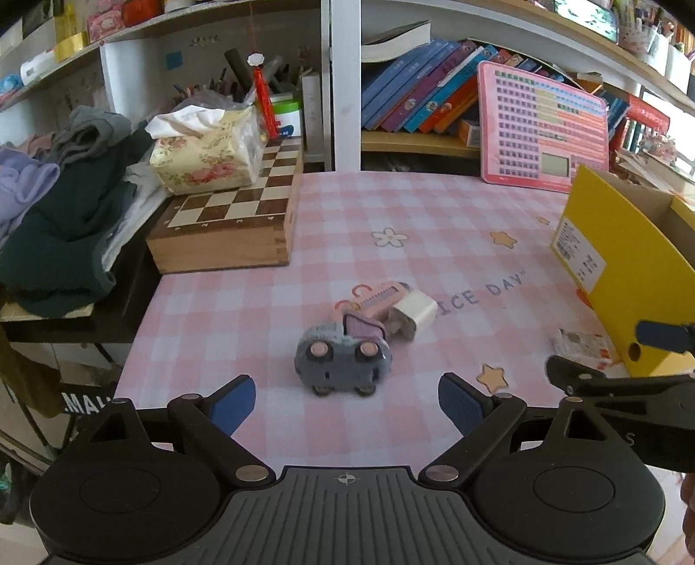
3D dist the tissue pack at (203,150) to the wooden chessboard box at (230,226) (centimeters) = 9.5
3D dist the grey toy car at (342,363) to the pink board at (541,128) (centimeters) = 53.9
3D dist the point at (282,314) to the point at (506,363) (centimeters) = 18.9
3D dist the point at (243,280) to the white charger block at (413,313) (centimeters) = 16.6
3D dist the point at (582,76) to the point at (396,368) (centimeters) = 77.0
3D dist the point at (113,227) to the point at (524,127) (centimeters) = 61.4
